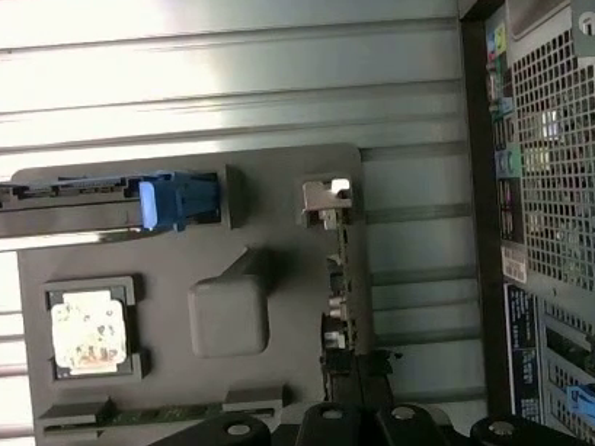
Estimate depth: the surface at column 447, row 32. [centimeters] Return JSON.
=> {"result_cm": 35.3}
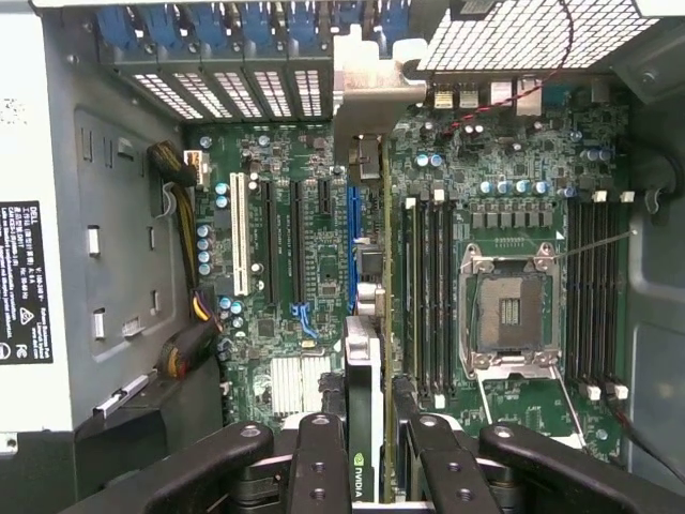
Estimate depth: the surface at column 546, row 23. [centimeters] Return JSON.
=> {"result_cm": 20.8}
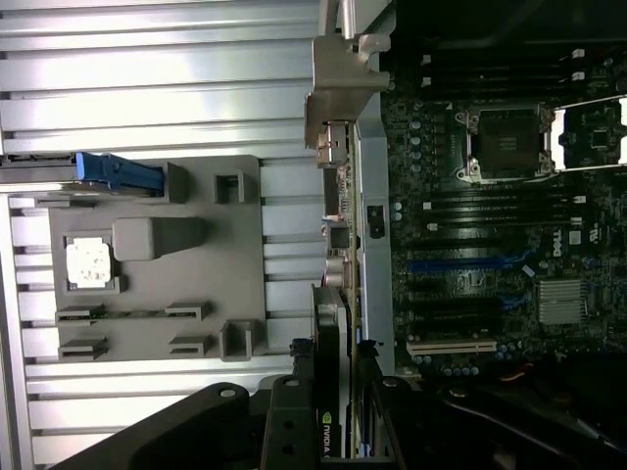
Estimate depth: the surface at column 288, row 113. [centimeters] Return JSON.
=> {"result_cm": 39.3}
